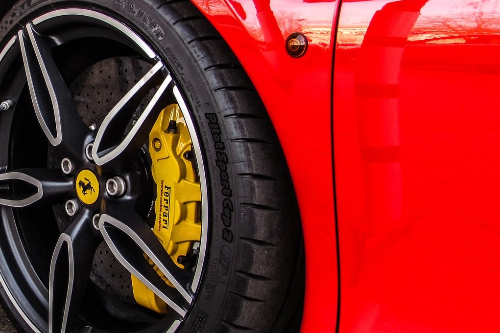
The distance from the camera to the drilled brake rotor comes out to one hundred sixty-five centimetres.
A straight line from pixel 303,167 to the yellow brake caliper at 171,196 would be twenty-seven centimetres long.
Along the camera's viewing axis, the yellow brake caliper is one hundred sixty-three centimetres out.
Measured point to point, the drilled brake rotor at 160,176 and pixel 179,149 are five centimetres apart.
